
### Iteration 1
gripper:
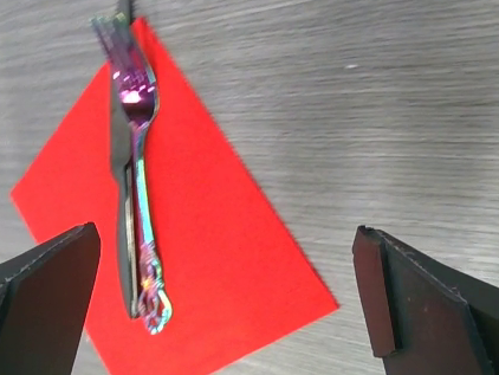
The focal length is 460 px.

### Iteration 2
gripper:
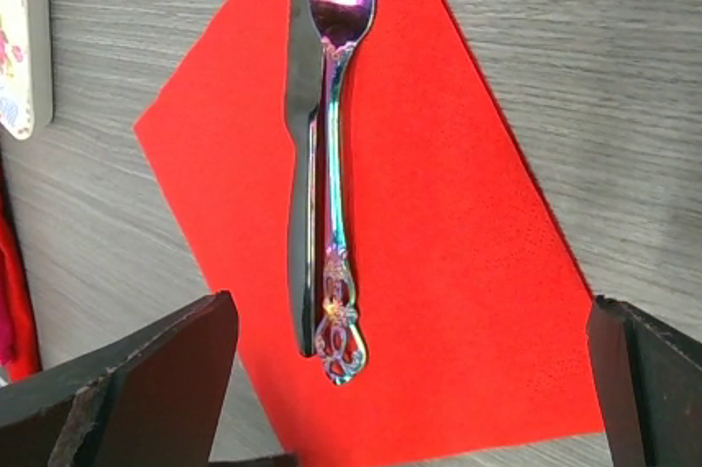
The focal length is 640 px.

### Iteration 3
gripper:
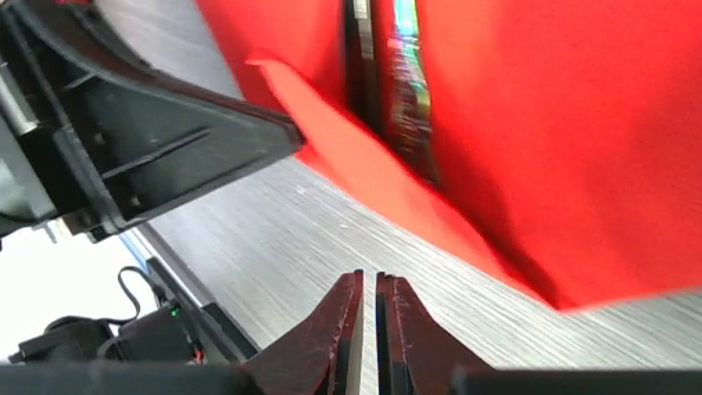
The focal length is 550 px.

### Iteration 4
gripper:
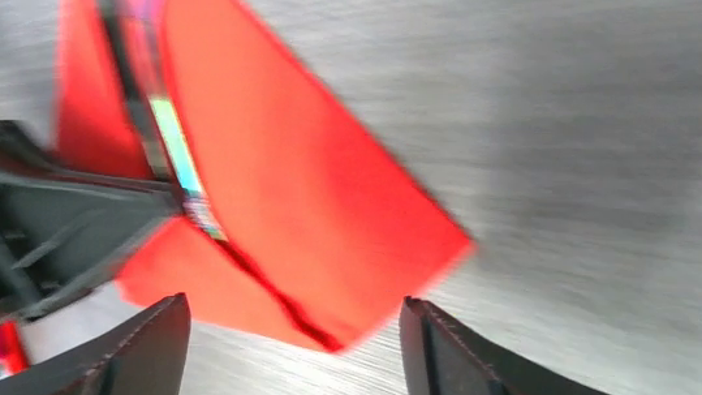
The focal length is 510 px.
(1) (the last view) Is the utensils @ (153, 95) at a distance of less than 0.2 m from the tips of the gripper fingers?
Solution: yep
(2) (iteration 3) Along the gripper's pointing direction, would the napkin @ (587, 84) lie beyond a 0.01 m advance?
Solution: yep
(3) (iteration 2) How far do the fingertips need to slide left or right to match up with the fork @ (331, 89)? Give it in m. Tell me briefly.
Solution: I'd say 0.03 m left.
